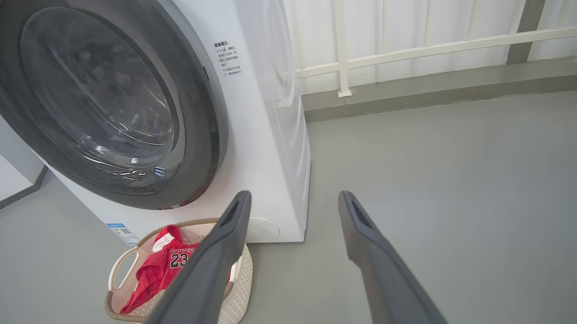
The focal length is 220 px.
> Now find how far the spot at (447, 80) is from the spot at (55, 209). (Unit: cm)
approx. 191.3 centimeters
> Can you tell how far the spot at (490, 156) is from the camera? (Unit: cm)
approx. 66.5 centimeters
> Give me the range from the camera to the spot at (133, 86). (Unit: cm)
approx. 37.7 centimeters
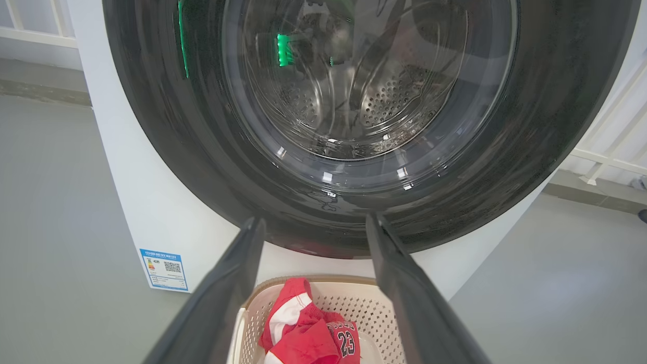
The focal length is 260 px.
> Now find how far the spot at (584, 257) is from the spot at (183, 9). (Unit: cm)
approx. 126.2 centimeters
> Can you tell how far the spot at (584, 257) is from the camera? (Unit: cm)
approx. 83.7 centimeters
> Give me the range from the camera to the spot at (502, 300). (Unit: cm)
approx. 62.2 centimeters
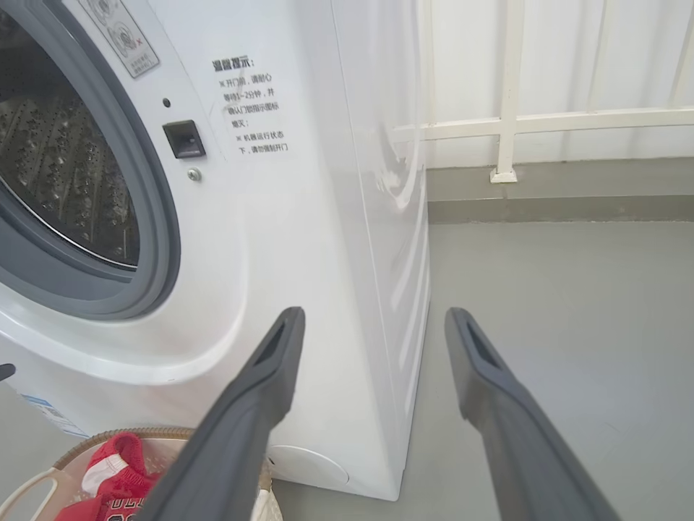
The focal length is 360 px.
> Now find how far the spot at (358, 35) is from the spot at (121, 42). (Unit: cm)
approx. 13.4 centimeters
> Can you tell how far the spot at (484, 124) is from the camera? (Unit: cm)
approx. 82.8 centimeters
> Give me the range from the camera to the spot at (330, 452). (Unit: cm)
approx. 36.2 centimeters
